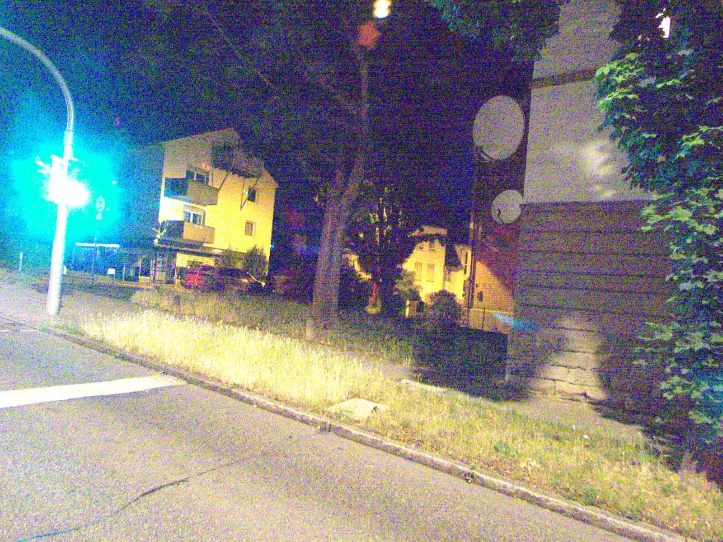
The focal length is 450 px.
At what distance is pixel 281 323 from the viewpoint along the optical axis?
11.1 meters

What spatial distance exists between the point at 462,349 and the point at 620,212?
4767 millimetres

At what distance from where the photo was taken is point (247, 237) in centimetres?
3596

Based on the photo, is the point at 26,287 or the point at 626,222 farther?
the point at 26,287

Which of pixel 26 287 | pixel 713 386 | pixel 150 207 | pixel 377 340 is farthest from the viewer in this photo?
pixel 150 207

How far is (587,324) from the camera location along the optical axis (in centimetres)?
679

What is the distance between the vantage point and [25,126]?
2347 cm

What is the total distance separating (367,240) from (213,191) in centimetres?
1494

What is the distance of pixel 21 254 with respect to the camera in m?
19.8

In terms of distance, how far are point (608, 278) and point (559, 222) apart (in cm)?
108

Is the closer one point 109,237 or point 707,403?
point 707,403

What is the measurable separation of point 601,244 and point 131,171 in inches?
1271

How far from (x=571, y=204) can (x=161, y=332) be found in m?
6.94

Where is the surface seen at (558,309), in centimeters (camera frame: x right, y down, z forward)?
(310, 58, 704)

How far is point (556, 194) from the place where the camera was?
721cm

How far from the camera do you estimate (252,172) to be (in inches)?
1319

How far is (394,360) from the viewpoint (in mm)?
8651

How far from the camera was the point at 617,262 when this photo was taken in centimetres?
665

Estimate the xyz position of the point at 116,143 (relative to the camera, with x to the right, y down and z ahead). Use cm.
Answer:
(-1858, -927, 3397)

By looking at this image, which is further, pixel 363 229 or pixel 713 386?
pixel 363 229

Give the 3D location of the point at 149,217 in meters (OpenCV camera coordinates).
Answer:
(-14.14, -3.41, 29.69)

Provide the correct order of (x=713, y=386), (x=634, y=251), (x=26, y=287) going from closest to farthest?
(x=713, y=386)
(x=634, y=251)
(x=26, y=287)

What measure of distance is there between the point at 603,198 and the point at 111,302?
12.2 meters
